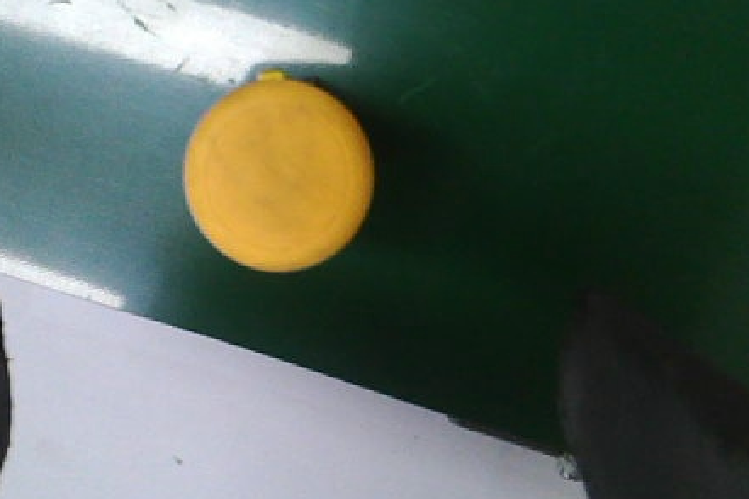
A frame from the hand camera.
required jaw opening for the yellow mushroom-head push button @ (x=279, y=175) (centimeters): 4
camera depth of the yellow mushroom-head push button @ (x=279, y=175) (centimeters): 17
